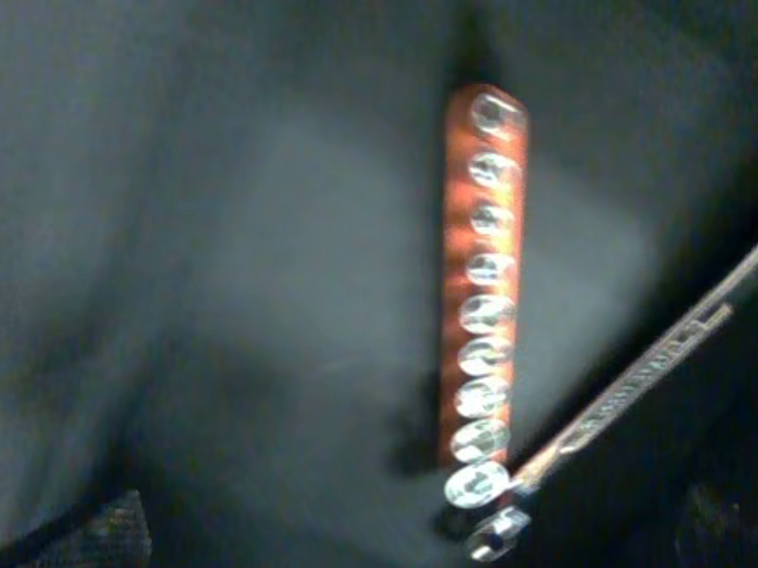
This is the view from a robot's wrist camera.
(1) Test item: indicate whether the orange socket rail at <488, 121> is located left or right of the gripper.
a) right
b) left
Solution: a
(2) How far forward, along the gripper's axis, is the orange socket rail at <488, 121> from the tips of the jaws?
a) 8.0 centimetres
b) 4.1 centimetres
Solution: a
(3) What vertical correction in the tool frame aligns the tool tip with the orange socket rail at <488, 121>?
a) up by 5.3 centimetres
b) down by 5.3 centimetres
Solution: a
